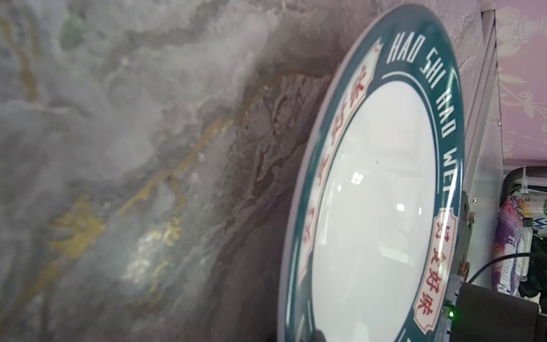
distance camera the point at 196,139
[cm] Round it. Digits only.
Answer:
7
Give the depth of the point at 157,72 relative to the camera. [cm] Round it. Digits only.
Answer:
7
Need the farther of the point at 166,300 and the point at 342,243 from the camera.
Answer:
point at 342,243
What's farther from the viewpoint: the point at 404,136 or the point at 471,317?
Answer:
point at 471,317
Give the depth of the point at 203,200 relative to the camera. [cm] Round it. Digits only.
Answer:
8
